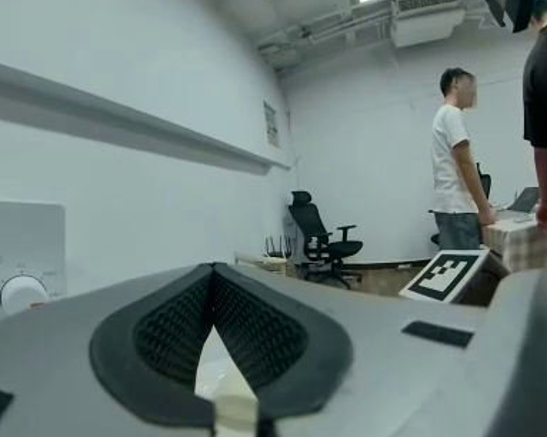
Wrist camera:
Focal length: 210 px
Between point (110, 142) and point (177, 112), the one more in the foreground is point (110, 142).
Between point (150, 153) and point (239, 17), the one more in the foreground is point (150, 153).
Between point (284, 26) and point (352, 104), the one more in the foreground is point (284, 26).
Straight-line distance, point (239, 17) to point (150, 153): 189 cm.
Point (267, 247) lies at roughly 242 cm from the camera.
The segment joining point (284, 26) and point (110, 142) has a length of 250 cm.
